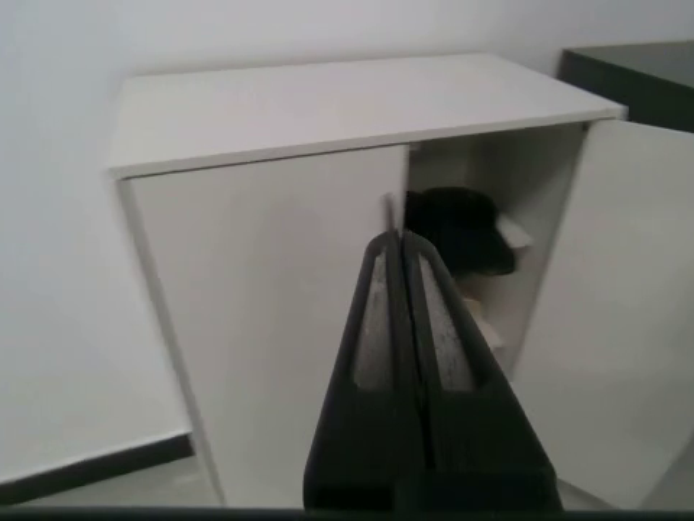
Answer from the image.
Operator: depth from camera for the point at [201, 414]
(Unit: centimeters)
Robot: Around 46.5 centimeters.
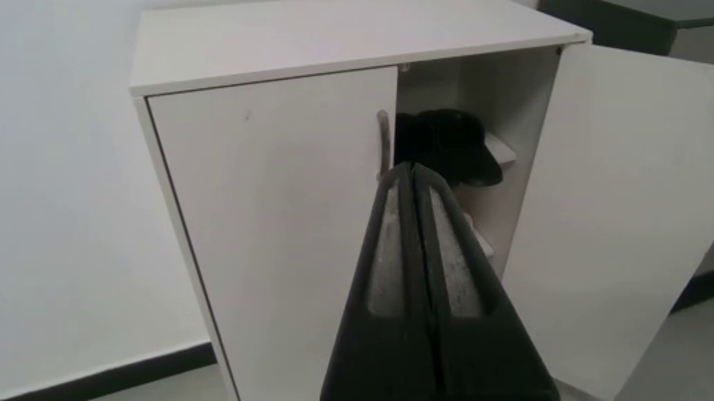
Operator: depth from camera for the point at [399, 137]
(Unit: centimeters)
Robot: Around 59.7 centimeters.
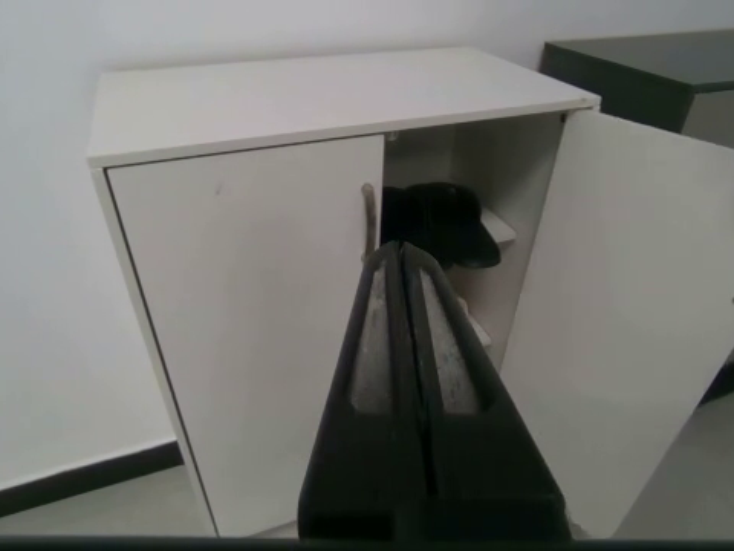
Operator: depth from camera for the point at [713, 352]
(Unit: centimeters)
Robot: Around 50.3 centimeters.
